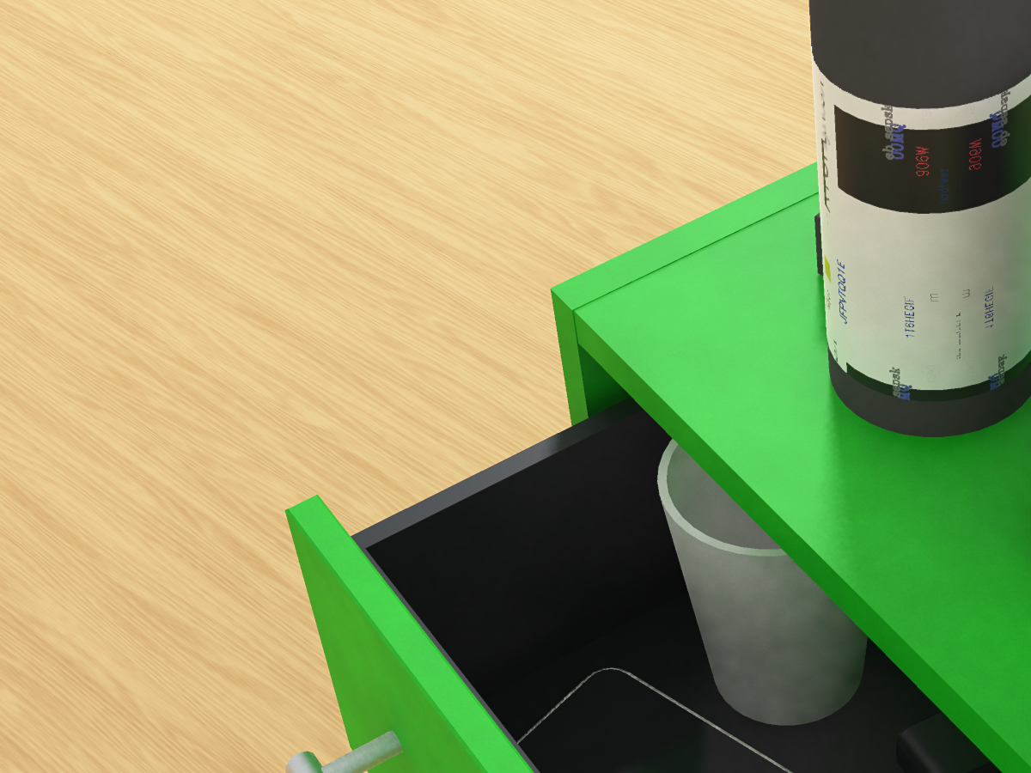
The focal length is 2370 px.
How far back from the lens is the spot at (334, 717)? approximately 1058mm
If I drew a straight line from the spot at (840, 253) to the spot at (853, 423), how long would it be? approximately 63mm
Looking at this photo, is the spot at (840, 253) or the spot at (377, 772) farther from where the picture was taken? the spot at (377, 772)
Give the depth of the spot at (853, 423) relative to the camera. approximately 732mm
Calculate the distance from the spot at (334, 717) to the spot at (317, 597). approximately 294mm
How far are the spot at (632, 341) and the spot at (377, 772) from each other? approximately 176mm
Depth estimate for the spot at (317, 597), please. approximately 775mm
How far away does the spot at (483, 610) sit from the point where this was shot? approximately 822mm
